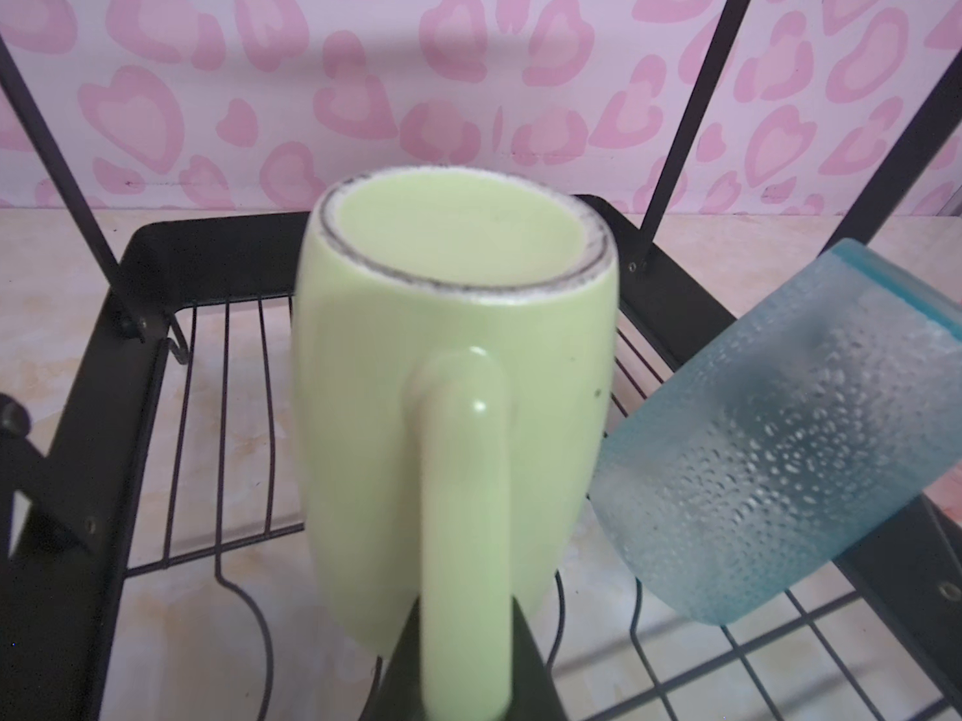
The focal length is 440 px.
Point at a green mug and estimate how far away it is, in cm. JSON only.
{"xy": [455, 295], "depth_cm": 6.1}
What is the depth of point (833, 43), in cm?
40.3
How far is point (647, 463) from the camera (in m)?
0.158
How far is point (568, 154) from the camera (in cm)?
43.3
